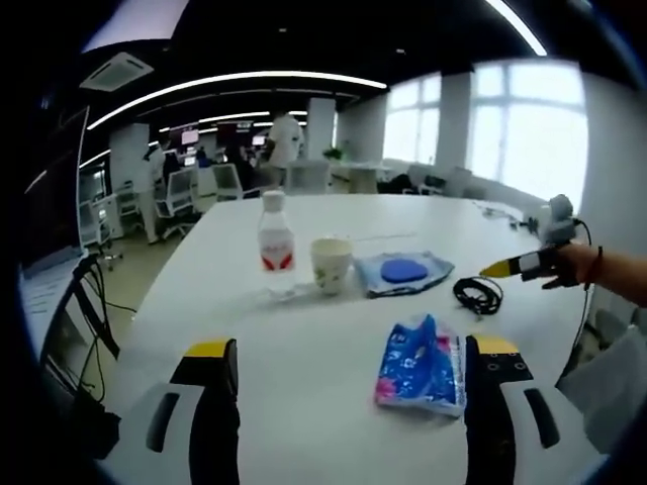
[request] After exchanging the positions of the blue tissue pack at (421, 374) and the paper cup, would the camera see the paper cup as the more distant of the two?
(A) yes
(B) no
[reply] B
[request] A robot reported the blue tissue pack as the more distant object compared with the paper cup. Was that report accurate?
(A) no
(B) yes
[reply] A
[request] If the photo were flipped vertically, which side would the blue tissue pack be on, right or left?
(A) right
(B) left
[reply] A
